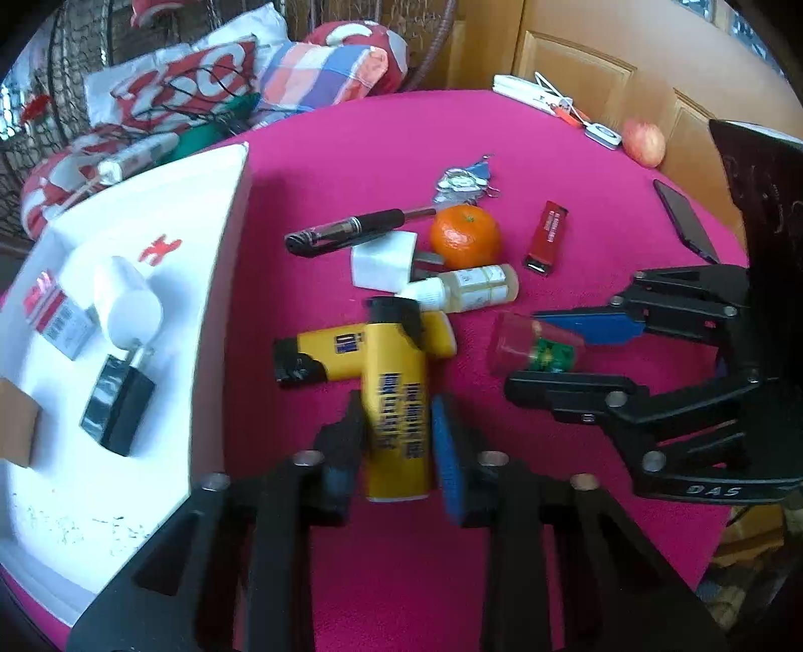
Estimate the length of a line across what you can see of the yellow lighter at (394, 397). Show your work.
True size ≈ 2.3 cm
Opposite edges: (362, 399), (426, 397)
Size in the image = sqrt((426 - 362)^2 + (399 - 397)^2) = 64 px
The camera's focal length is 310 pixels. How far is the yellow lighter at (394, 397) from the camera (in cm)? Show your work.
Depth = focal length * true size / size in the image = 310 * 2.3 / 64 = 11.1 cm
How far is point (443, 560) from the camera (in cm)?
9.2
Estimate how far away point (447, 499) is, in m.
0.076
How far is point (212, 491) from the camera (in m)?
0.061
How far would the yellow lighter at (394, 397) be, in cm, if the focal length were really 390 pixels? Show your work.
Depth = focal length * true size / size in the image = 390 * 2.3 / 64 = 14.0 cm
